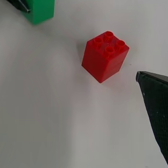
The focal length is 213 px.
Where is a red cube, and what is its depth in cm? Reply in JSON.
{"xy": [104, 56], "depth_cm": 20.6}
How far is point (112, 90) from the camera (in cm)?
22.9
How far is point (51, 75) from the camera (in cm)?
23.8
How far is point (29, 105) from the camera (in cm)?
21.3
